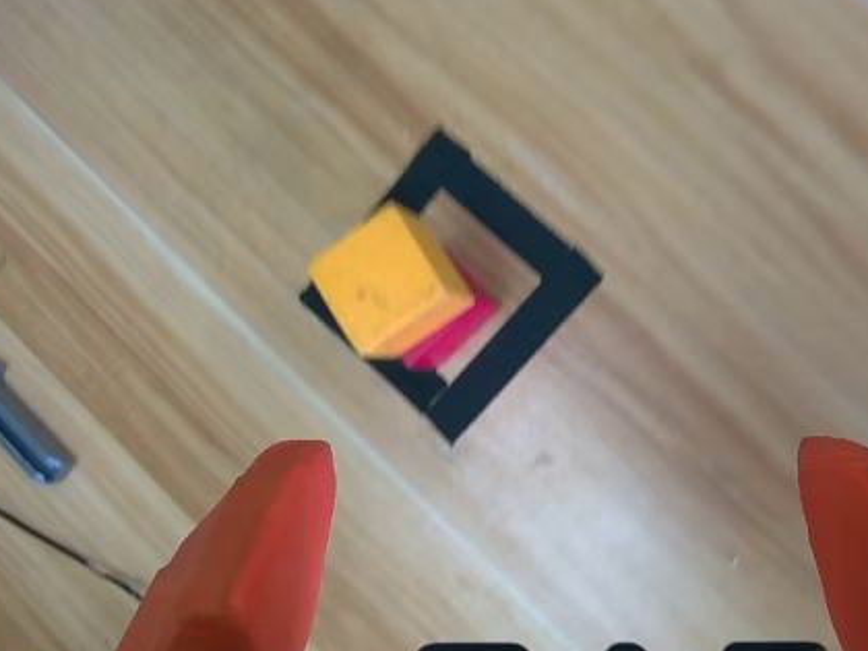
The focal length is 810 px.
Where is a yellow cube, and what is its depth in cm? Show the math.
Position in the image: (391, 286)
Opposite edges: (353, 231), (424, 335)
Size in pixels = sqrt((424 - 353)**2 + (335 - 231)**2) = 126 px
Actual size ~ 4.5 cm
Depth = focal length * actual size / size in pixels = 810 * 4.5 / 126 = 28.9 cm
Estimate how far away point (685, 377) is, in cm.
34.9
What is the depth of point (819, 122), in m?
0.333
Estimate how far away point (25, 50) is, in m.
0.404
